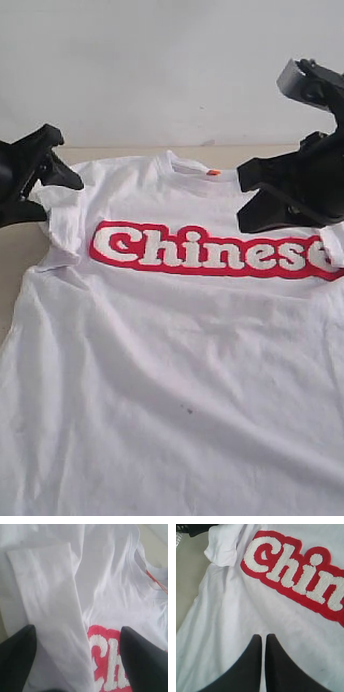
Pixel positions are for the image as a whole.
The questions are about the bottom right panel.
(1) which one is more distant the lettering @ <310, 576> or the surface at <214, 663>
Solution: surface at <214, 663>
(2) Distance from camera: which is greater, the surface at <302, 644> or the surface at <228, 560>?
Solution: surface at <228, 560>
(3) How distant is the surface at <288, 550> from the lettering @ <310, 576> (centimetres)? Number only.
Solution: 6.1
